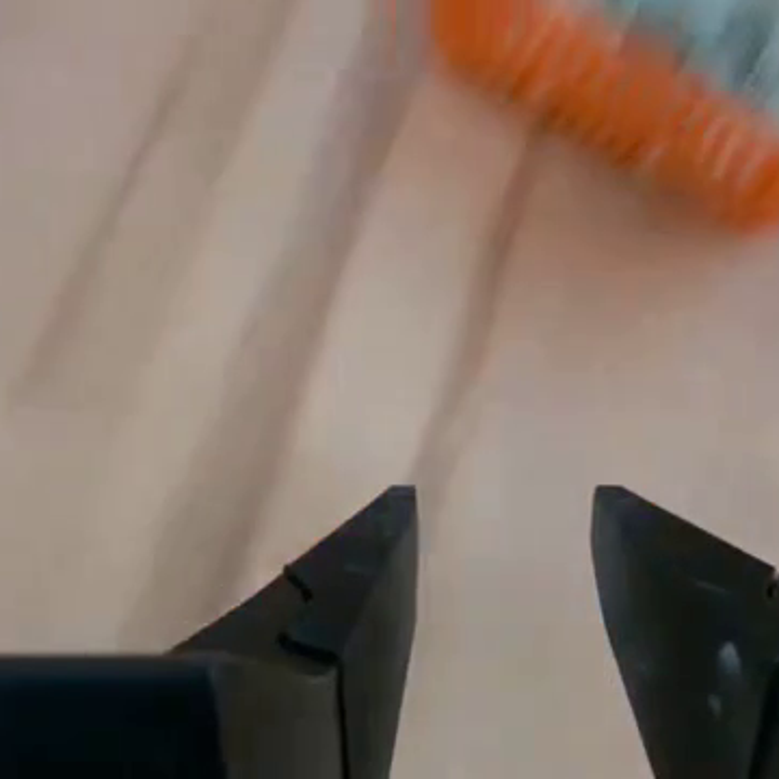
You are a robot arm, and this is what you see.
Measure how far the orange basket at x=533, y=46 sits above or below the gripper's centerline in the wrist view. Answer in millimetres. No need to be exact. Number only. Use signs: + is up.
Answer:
+80
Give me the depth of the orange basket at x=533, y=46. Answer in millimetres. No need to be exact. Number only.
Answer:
203
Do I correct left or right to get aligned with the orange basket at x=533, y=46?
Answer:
right
